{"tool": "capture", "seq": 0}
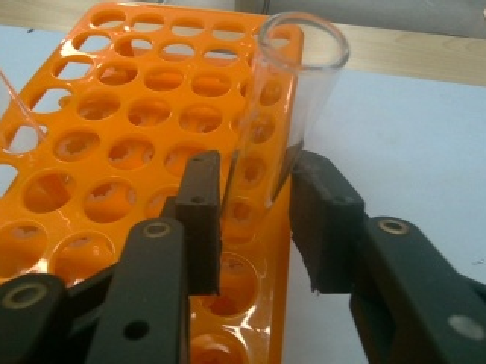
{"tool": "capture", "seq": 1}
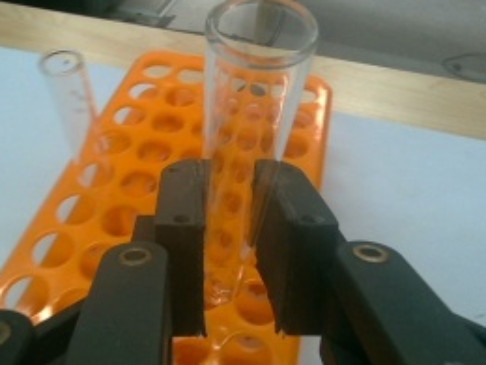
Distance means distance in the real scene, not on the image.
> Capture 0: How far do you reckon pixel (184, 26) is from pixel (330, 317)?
Measured point to point, pixel (184, 26) and pixel (330, 317) are 16.8 centimetres apart.
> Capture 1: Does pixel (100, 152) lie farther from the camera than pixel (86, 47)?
no
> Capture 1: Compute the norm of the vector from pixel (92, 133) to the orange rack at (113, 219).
Measured point to point, pixel (92, 133) and the orange rack at (113, 219) are 4.0 centimetres apart.
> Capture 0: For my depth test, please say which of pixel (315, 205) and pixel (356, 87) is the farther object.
Of pixel (315, 205) and pixel (356, 87), the more distant from the viewpoint is pixel (356, 87).
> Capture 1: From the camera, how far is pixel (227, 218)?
The estimated depth of pixel (227, 218) from the camera is 8.5 centimetres.
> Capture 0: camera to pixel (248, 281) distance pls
Pixel (248, 281) lies at roughly 9.2 centimetres from the camera.
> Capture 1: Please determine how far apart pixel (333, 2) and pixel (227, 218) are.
The distance from pixel (333, 2) to pixel (227, 218) is 195.3 centimetres.
